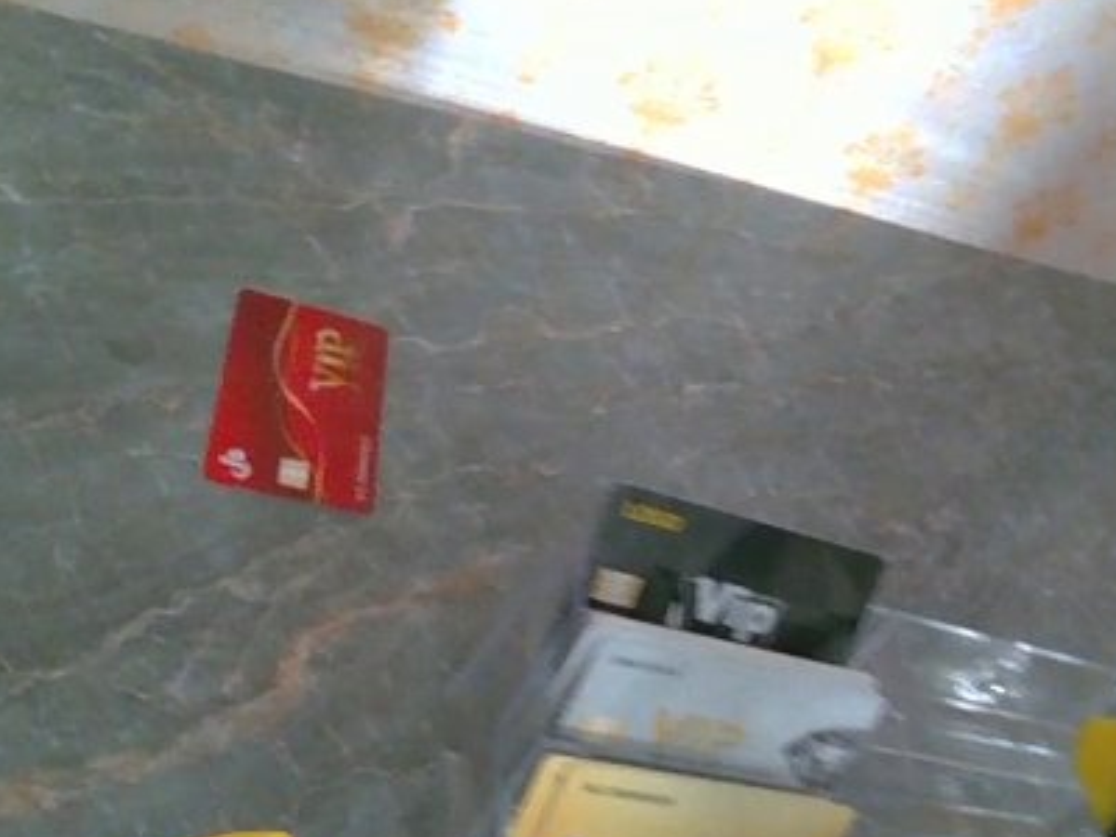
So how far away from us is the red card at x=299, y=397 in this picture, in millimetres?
I'd estimate 374 millimetres.
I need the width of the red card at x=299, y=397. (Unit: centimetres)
That'd be about 5.3 centimetres.
